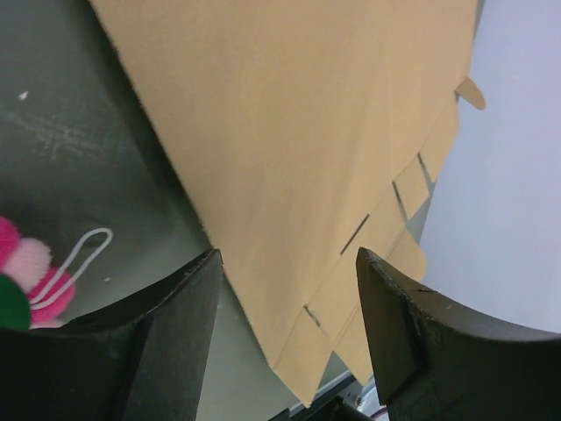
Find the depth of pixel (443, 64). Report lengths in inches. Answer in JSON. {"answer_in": 17.8}
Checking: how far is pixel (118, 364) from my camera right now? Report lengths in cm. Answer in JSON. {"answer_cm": 6.2}
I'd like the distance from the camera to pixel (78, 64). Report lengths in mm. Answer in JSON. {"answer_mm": 114}
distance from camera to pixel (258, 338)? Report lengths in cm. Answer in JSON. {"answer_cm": 22.8}
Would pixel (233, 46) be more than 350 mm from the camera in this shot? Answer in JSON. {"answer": false}
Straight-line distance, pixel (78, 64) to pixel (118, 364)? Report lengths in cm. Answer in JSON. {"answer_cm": 10.1}
